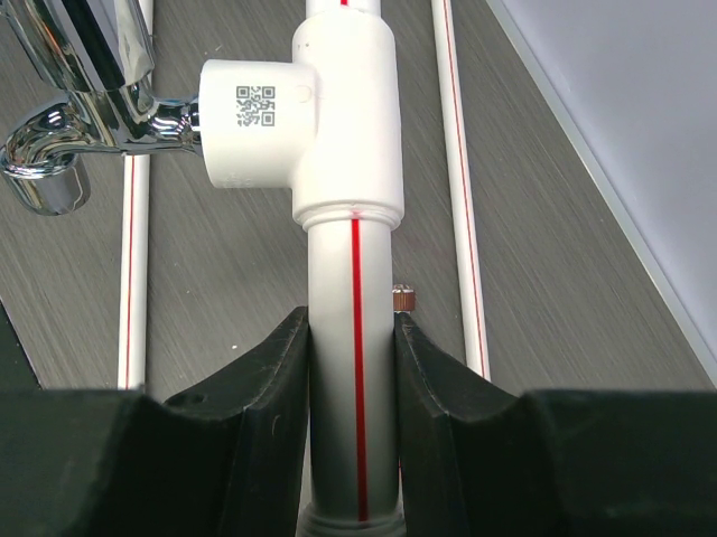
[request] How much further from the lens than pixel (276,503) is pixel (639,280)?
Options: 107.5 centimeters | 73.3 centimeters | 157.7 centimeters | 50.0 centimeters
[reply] 50.0 centimeters
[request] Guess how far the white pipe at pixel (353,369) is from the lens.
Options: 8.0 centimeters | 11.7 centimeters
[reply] 11.7 centimeters
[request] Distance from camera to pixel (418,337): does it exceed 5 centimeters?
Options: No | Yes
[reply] Yes
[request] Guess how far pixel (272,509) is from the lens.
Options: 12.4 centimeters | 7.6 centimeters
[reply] 7.6 centimeters
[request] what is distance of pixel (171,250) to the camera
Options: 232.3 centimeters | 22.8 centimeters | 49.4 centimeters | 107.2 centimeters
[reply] 49.4 centimeters
